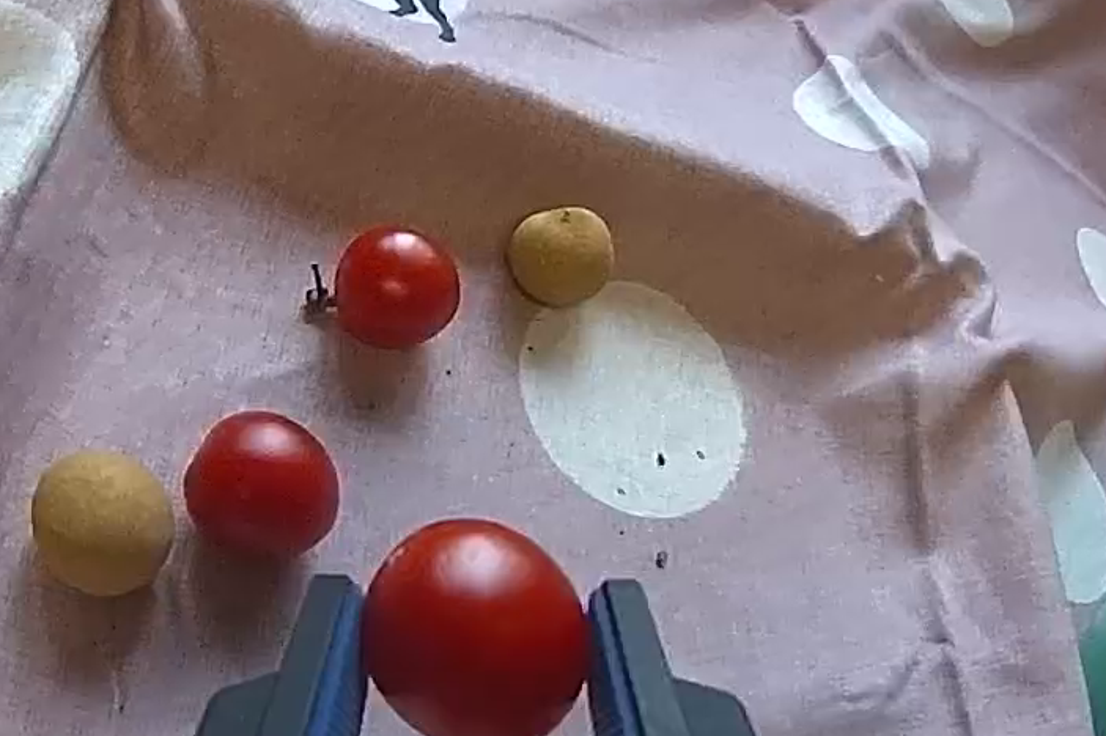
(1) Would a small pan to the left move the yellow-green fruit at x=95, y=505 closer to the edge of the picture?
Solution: no
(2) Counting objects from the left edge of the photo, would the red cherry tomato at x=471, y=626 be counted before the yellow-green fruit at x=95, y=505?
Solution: no
